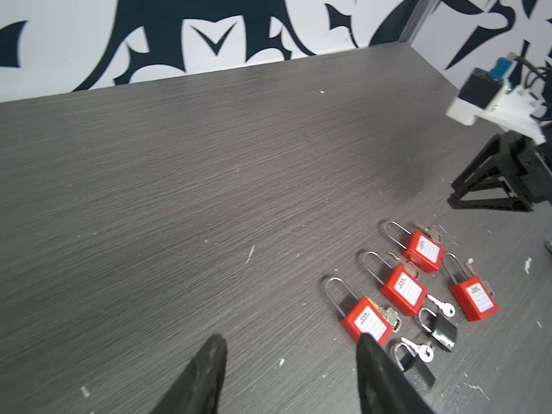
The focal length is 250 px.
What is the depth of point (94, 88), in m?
0.398
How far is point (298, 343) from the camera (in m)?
0.273
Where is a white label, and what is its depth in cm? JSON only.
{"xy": [368, 321], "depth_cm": 28.1}
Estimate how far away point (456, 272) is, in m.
0.365
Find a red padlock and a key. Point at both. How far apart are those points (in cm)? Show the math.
Red padlock: at (402, 289), depth: about 30.9 cm
Key: at (448, 309), depth: about 33.0 cm
Offset across the image: about 7.9 cm
Depth offset = 33.0 - 30.9 = 2.1 cm
Total distance = sqrt(offset across the image^2 + depth offset^2) = sqrt(7.9^2 + 2.1^2) = 8.2 cm
